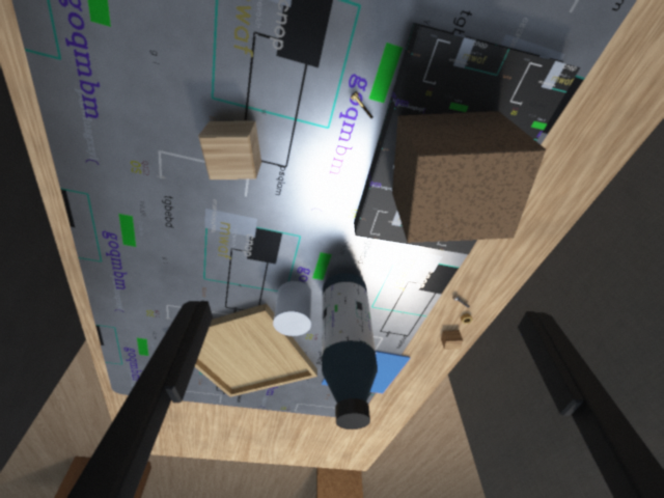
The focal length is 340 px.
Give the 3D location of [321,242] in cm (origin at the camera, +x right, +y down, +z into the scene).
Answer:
(-1.2, -0.7, 37.0)

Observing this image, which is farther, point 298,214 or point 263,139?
point 298,214

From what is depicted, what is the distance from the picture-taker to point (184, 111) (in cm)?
28.2

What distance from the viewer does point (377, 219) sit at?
0.32 metres

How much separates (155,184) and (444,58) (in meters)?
0.27

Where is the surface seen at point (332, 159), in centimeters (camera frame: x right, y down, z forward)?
(0.0, -8.1, 31.0)

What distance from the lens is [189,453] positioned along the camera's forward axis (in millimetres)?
715

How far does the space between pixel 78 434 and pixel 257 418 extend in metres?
2.22

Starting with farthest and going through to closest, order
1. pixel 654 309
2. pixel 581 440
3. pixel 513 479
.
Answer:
pixel 513 479
pixel 581 440
pixel 654 309

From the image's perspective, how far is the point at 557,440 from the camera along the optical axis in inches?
26.25

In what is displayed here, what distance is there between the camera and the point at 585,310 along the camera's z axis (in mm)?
659

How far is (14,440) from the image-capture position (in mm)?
665

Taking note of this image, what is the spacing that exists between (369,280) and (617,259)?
512 millimetres

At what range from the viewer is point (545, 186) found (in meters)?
0.33

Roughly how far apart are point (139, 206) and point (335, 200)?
0.19 m

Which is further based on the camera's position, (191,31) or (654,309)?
(654,309)

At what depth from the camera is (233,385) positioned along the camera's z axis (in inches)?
21.35
